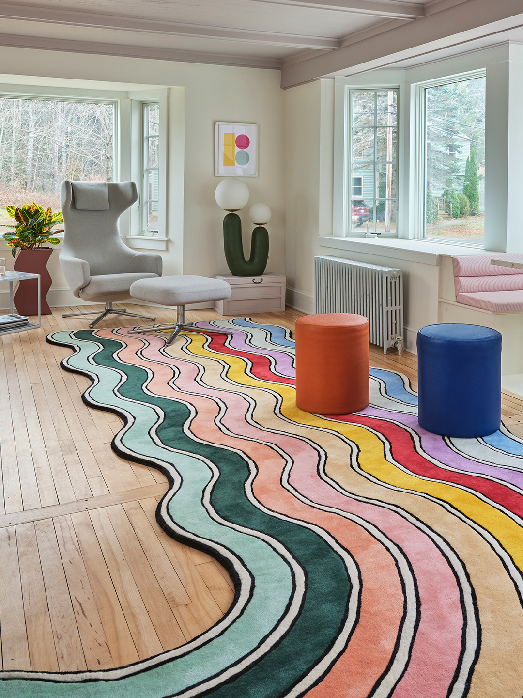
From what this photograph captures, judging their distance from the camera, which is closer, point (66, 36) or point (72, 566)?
point (72, 566)

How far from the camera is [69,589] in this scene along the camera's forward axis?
1.89m

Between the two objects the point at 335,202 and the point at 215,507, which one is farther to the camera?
the point at 335,202

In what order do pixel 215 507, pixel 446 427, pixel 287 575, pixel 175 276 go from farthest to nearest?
pixel 175 276, pixel 446 427, pixel 215 507, pixel 287 575

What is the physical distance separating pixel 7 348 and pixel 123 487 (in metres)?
2.74

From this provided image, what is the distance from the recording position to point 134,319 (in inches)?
237

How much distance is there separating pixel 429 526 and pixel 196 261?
15.6ft

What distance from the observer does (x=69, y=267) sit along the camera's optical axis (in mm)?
5418

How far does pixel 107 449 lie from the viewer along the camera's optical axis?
2.97 metres

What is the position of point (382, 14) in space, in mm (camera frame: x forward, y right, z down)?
(4344, 824, -2278)

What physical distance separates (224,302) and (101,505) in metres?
4.00

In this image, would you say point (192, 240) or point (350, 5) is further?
point (192, 240)

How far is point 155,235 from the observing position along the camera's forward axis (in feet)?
22.4

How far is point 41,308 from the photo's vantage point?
6160 millimetres

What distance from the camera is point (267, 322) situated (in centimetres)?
598

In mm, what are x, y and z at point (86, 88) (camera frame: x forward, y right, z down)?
(6418, -1760, -2624)

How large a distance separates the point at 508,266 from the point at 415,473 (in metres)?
1.88

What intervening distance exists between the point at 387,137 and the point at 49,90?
342cm

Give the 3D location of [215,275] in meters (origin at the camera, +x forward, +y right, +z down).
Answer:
(6.63, -0.48, -0.77)

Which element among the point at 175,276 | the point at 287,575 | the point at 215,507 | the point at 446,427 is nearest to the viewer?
the point at 287,575

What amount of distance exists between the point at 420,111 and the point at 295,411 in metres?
3.40

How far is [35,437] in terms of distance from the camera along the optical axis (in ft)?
10.2

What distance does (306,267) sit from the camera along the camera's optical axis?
21.1 ft
